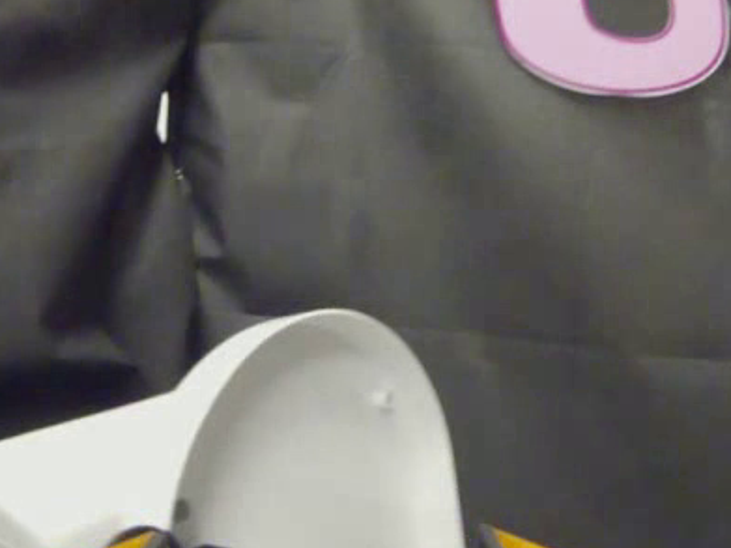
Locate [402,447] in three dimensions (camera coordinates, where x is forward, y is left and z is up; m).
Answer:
(0.480, -0.032, -0.162)

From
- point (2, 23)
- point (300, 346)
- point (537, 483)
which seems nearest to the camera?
point (300, 346)

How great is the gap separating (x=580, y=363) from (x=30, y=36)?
66.7cm

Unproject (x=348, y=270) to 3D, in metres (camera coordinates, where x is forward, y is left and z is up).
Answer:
(0.704, 0.019, 0.005)

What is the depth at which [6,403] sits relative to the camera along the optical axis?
16.77 inches

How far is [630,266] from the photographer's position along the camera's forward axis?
613 mm

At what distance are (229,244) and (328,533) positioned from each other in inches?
16.48

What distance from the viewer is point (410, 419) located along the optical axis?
478 mm

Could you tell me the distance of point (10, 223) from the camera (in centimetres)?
44.2

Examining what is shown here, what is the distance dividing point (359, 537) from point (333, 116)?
0.51 metres

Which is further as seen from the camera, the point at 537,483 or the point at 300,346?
the point at 537,483

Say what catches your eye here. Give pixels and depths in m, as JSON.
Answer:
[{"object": "white tank", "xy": [58, 500], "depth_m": 0.250}]

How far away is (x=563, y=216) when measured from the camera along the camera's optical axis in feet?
2.06

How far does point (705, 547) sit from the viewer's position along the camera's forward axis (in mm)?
608

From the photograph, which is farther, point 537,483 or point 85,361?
point 537,483

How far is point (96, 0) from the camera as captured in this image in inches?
19.71

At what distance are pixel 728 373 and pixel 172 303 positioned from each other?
620mm

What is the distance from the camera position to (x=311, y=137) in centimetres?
69.5
